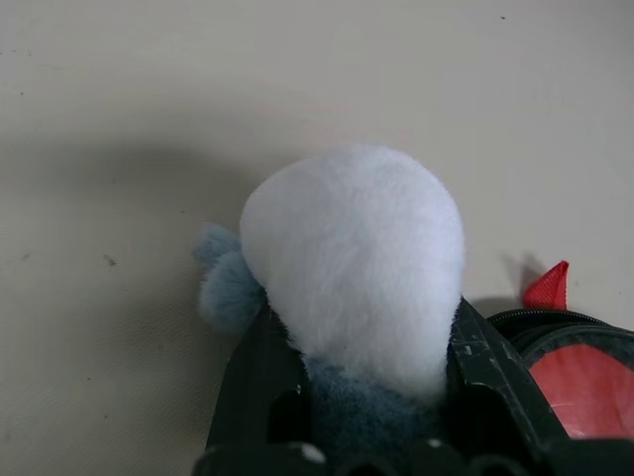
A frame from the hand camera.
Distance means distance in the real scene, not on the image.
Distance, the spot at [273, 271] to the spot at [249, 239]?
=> 1.2 cm
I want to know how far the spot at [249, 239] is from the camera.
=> 8.0 cm
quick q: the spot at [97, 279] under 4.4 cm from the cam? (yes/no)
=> no
